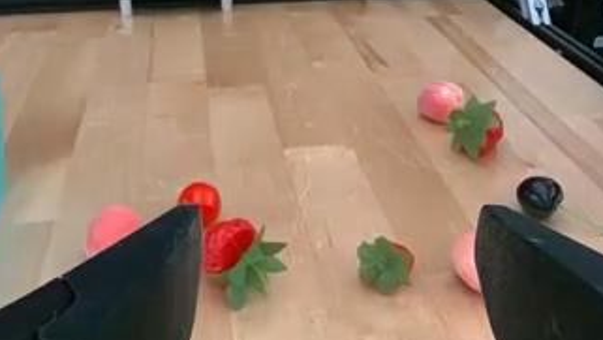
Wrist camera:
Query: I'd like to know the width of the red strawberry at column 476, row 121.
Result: Approximately 35 millimeters.
